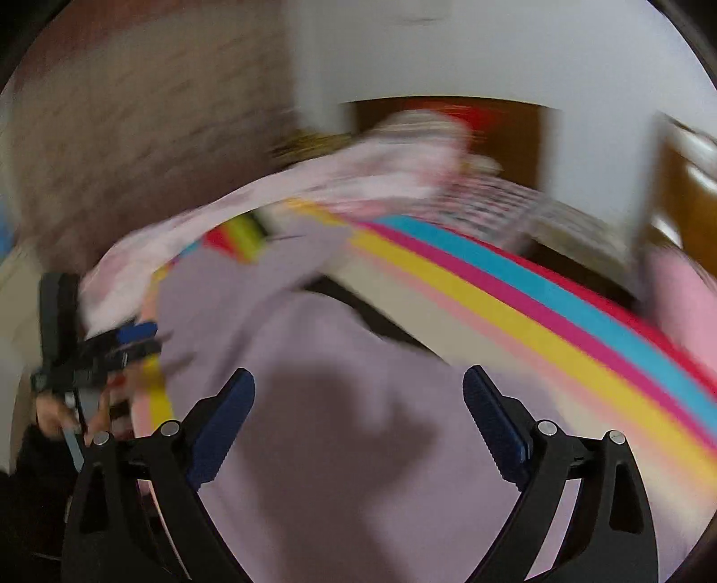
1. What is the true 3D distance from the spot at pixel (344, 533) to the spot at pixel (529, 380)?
0.206 meters
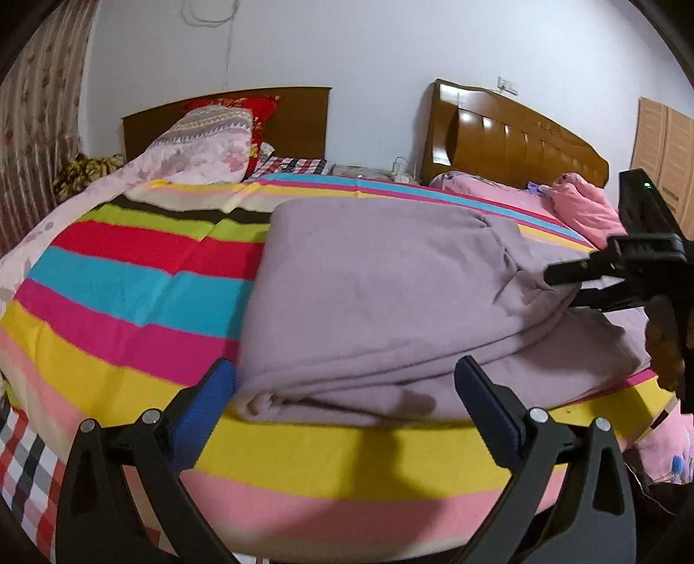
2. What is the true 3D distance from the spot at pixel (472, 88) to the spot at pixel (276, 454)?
1.834 meters
